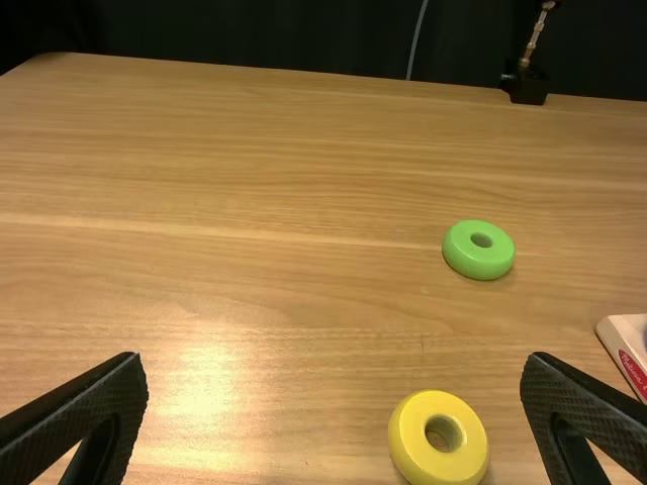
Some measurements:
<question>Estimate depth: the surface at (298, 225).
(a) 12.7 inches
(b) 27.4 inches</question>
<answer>a</answer>
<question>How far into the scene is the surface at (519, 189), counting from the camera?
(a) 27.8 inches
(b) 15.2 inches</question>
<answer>b</answer>
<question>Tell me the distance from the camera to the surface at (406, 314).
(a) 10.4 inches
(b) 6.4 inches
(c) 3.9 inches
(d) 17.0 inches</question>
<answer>a</answer>
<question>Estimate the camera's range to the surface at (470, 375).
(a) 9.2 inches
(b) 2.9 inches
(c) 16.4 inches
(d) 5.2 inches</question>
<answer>a</answer>
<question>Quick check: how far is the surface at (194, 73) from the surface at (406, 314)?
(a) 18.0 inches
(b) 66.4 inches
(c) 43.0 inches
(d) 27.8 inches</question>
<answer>a</answer>
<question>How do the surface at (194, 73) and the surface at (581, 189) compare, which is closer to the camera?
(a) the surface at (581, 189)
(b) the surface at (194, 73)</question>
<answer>a</answer>
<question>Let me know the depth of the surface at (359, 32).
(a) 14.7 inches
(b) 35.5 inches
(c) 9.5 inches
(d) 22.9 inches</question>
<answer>d</answer>
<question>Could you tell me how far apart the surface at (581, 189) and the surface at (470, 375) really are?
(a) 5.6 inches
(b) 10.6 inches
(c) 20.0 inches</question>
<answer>b</answer>
